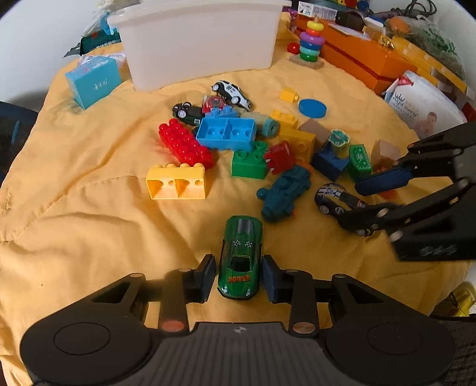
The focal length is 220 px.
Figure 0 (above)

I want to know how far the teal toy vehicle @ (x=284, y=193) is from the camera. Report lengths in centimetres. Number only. 17.8
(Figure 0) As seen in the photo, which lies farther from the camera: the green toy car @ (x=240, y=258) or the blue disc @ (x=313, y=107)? blue disc
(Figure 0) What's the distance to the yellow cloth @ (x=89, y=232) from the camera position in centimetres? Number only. 15.6
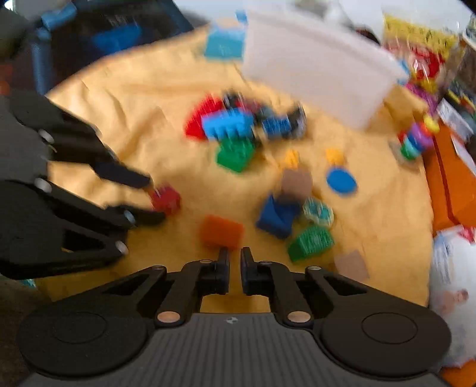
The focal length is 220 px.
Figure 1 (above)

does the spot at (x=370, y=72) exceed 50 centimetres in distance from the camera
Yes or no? No.
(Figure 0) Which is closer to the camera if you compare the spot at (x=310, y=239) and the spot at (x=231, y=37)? spot at (x=310, y=239)
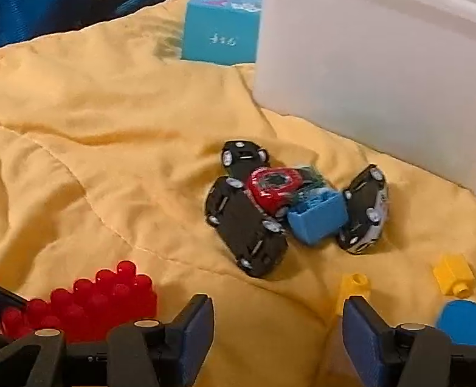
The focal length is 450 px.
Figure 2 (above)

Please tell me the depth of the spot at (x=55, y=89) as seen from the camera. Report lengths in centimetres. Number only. 34.7
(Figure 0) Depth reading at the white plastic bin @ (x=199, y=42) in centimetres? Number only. 24.4
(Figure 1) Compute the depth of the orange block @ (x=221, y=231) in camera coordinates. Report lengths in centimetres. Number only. 17.1
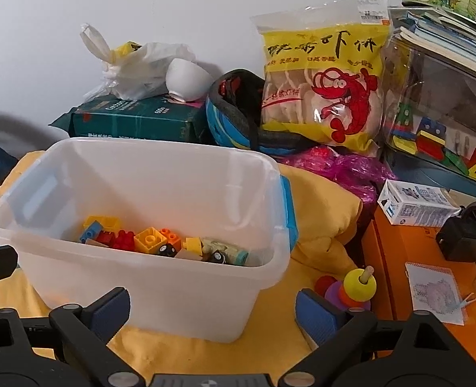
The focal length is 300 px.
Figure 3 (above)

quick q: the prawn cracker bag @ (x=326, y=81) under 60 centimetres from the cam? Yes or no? Yes.
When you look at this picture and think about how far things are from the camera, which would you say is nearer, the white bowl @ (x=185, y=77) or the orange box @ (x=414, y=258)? orange box
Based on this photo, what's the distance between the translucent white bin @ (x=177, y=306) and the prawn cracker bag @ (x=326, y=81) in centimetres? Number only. 40.2
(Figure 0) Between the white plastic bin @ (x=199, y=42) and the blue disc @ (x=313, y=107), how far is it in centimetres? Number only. 18.6
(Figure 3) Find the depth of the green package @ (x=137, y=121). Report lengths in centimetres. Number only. 52.1
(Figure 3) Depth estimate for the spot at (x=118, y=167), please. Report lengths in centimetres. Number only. 34.4
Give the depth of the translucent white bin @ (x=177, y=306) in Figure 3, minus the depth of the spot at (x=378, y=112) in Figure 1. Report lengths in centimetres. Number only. -13.7
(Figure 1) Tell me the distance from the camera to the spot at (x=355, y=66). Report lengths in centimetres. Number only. 23.8
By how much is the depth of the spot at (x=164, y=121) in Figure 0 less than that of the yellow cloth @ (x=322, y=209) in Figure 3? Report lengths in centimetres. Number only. 14.0
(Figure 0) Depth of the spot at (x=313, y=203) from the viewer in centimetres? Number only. 19.1
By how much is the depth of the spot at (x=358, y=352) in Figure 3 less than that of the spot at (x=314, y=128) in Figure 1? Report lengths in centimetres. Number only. 22.8
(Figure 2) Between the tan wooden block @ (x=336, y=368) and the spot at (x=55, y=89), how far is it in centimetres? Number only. 30.3
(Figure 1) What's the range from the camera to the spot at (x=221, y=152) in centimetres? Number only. 21.5
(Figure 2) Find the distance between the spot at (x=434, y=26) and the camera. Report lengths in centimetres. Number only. 26.2
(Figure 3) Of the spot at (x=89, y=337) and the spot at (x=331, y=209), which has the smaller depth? spot at (x=89, y=337)
